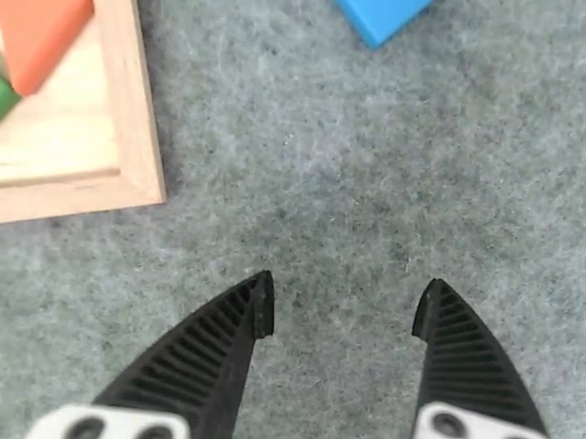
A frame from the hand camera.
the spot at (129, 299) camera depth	132 millimeters
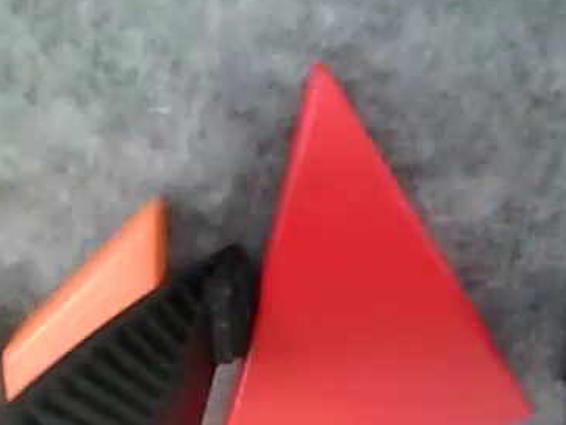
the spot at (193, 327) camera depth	102 millimeters
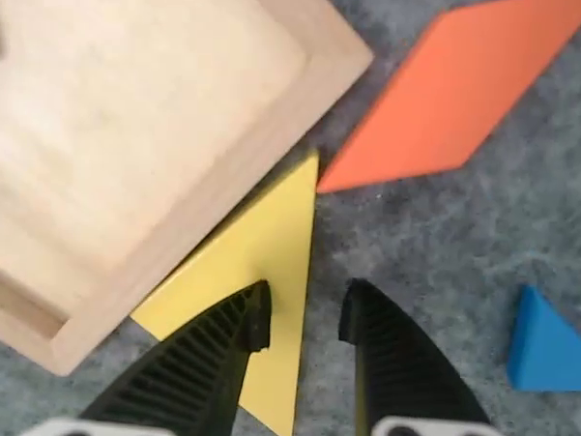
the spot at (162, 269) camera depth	114 millimeters
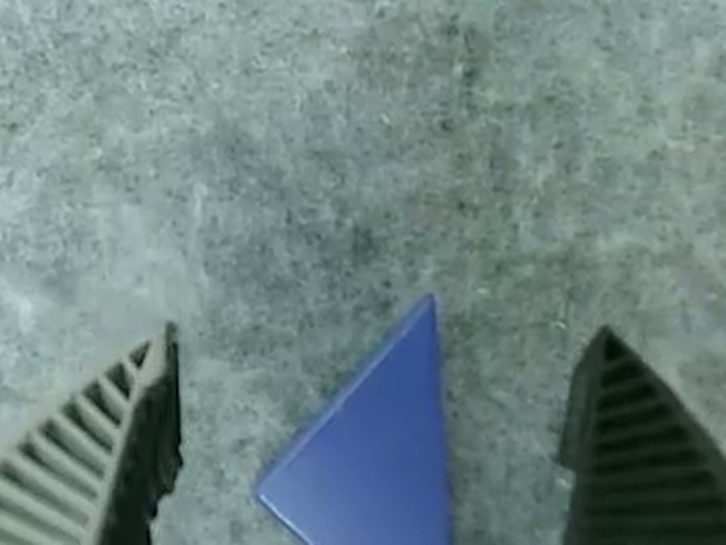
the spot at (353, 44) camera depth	180 millimeters
